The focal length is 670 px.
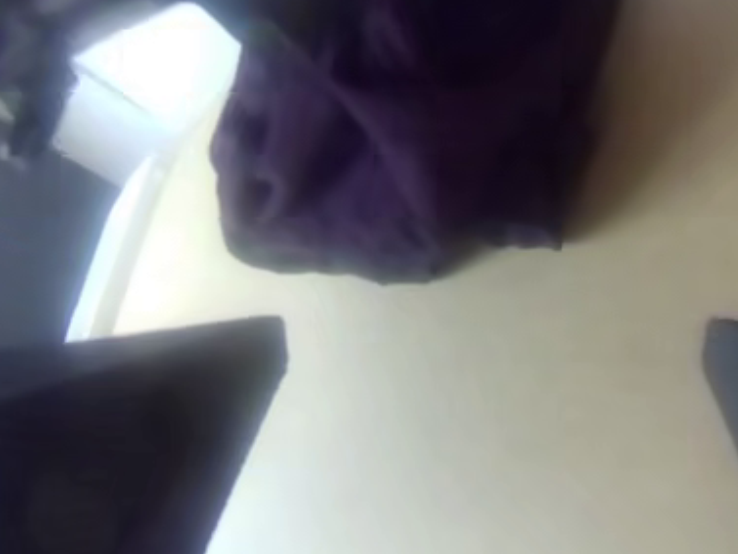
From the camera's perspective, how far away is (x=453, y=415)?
12.42 inches

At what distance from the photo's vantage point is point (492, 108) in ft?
0.876

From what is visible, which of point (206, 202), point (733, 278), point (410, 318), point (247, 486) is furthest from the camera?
point (206, 202)

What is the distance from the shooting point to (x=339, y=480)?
366mm

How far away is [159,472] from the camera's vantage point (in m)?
0.081

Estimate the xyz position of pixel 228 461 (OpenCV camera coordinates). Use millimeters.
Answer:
(-22, 28, 98)

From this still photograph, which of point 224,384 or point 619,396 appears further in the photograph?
point 619,396

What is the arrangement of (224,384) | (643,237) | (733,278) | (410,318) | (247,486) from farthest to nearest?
(247,486)
(410,318)
(643,237)
(733,278)
(224,384)

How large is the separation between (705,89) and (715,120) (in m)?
0.019

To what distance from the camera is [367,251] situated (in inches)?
13.75

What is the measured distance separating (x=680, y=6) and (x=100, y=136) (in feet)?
4.931

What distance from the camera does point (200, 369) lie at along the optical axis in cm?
8.9

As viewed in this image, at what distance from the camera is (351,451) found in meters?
0.367

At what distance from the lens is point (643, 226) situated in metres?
0.265

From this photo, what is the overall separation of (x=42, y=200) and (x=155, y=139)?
52.1 cm

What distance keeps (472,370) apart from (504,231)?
0.069 m

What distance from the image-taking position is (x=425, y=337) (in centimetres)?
35.5

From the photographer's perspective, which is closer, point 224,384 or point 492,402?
point 224,384

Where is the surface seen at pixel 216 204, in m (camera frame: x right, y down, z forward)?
(-0.166, -0.073, 0.712)

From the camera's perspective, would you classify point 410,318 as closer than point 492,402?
No

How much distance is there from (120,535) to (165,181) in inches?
36.31

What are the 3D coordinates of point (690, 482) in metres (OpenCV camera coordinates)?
(0.107, 0.076, 0.208)

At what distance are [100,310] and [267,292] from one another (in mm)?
482
